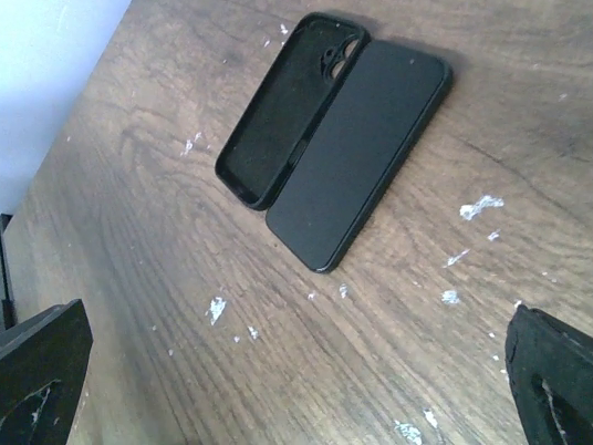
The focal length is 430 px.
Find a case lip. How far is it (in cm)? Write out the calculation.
Pixel: (269, 195)
Edge pixels: (234, 195), (342, 17)
Apparent size = √((342 - 234)² + (195 - 17)²) = 208 px
Actual size ≈ 15.5 cm
Depth = focal length · actual size / apparent size = 430 · 15.5 / 208 = 32.0 cm
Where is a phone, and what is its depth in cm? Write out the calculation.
Pixel: (386, 101)
Edge pixels: (291, 250), (417, 51)
Apparent size = √((417 - 291)² + (250 - 51)²) = 236 px
Actual size ≈ 14.6 cm
Depth = focal length · actual size / apparent size = 430 · 14.6 / 236 = 26.6 cm
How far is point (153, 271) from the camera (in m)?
0.38
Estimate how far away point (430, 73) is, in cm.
24.8
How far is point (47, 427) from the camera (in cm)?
8.1
